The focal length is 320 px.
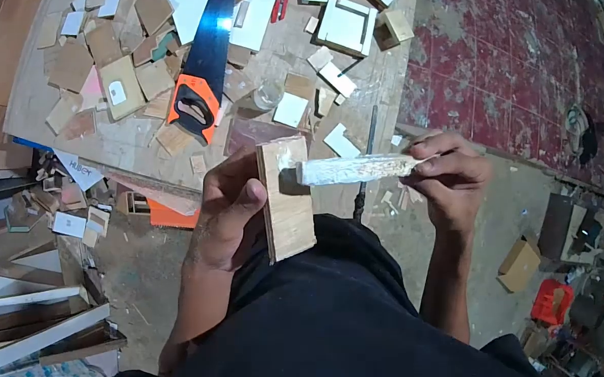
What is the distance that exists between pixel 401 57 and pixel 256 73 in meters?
0.40

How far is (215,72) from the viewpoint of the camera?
688 mm

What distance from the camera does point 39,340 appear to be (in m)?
1.00

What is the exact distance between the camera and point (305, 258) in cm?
40.5

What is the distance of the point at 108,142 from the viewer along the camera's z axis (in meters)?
0.69

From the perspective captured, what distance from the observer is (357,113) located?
2.582ft

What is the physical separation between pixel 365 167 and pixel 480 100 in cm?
166.6

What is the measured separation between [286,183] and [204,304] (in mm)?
176

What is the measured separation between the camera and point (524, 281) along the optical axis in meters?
1.79

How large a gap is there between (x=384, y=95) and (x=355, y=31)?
188 millimetres

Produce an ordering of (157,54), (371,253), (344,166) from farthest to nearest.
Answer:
(157,54) > (371,253) > (344,166)

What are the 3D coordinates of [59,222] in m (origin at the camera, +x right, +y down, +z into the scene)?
(-1.238, 0.195, 1.260)

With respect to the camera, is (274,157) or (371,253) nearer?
(274,157)

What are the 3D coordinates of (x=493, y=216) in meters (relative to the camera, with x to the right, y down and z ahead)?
(1.233, 0.194, 1.744)

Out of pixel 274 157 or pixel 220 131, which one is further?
pixel 220 131

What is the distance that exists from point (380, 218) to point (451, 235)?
1.31 meters

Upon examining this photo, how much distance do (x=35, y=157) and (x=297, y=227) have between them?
1739 millimetres

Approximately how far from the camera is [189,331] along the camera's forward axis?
0.34 m

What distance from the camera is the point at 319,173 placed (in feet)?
0.77

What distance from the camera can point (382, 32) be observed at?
0.78 meters

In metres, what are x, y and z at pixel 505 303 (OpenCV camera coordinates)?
(1.518, 0.856, 1.847)

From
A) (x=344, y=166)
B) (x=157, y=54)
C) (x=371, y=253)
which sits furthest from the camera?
(x=157, y=54)

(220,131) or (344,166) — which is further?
(220,131)
